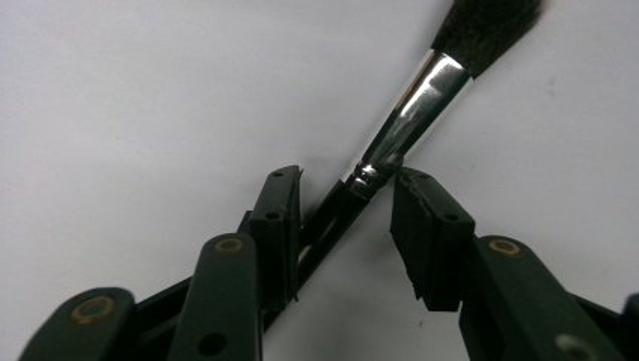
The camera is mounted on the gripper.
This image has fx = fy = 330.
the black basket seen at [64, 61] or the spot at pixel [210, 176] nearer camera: No black basket visible.
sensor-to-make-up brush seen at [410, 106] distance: 85 millimetres.
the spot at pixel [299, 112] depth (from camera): 108 millimetres.
